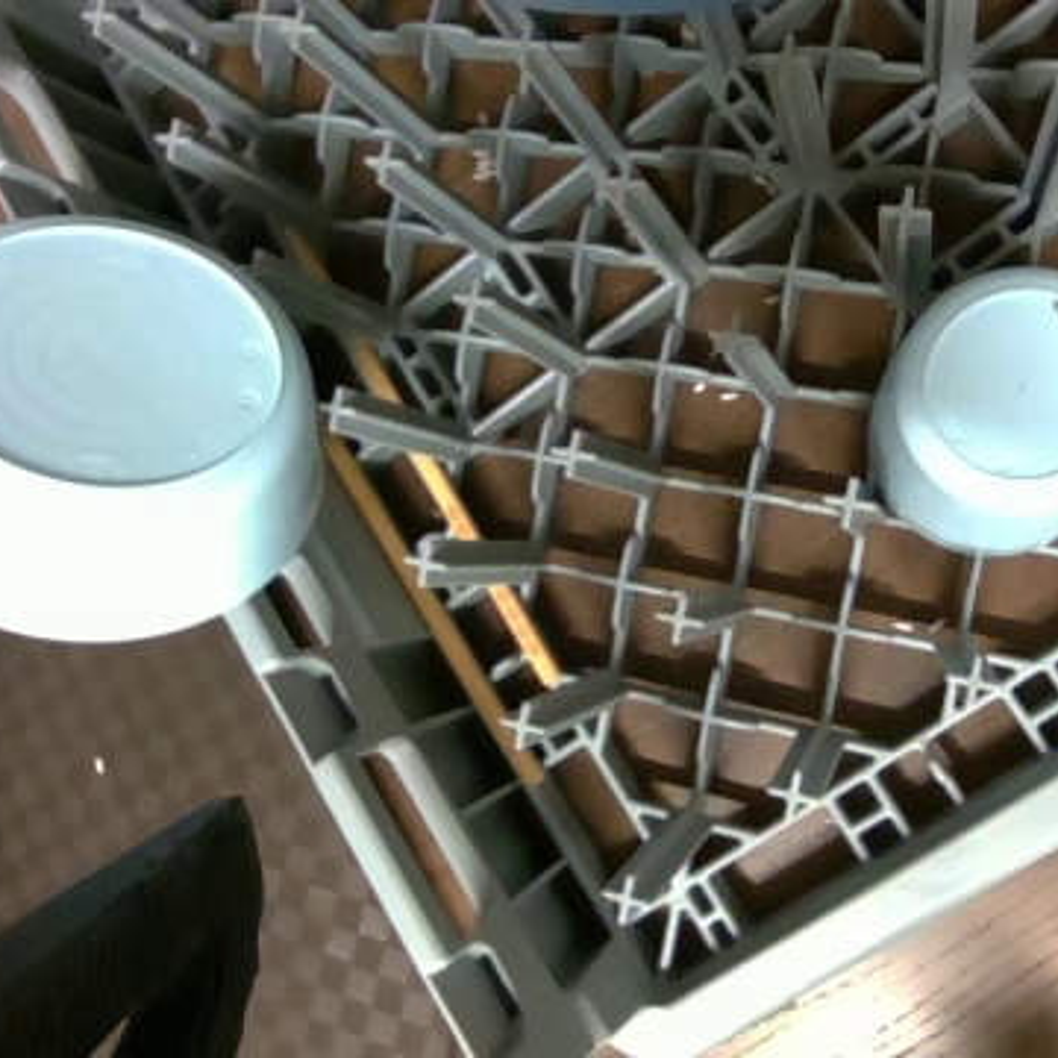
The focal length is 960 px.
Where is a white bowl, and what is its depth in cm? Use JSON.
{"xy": [80, 436], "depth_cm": 22.8}
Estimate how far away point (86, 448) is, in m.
0.227
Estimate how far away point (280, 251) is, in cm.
38.2
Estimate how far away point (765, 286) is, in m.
0.331
